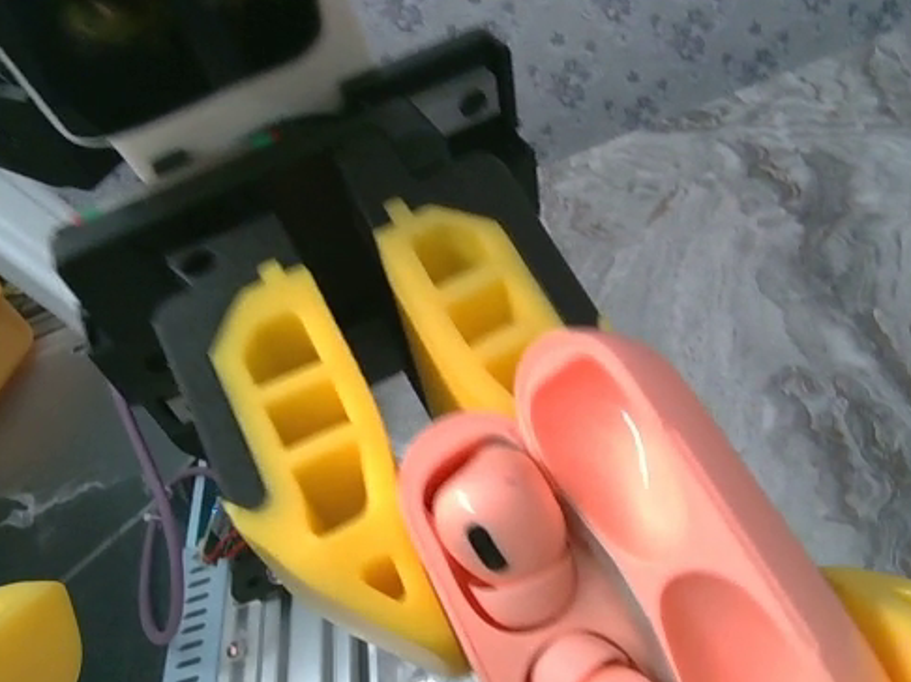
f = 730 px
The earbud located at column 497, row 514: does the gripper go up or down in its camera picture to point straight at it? up
